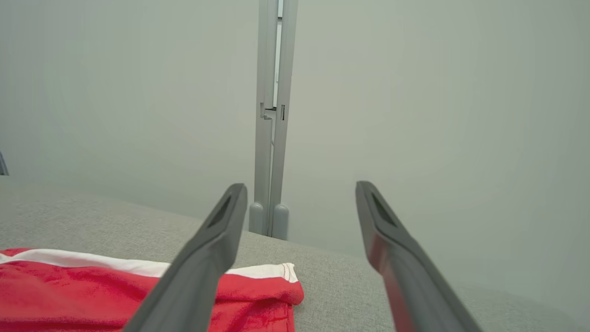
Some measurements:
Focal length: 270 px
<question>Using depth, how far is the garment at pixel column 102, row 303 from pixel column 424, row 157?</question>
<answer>59.3cm</answer>
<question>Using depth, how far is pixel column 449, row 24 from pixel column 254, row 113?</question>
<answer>42.5cm</answer>
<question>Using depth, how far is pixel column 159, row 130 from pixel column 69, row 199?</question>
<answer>32.3cm</answer>
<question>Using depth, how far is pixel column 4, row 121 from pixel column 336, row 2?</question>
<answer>112.7cm</answer>
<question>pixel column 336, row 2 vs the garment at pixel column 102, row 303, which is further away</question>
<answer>pixel column 336, row 2</answer>
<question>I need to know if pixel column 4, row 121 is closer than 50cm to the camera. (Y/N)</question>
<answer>N</answer>
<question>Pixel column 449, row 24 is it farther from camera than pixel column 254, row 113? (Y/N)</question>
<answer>N</answer>
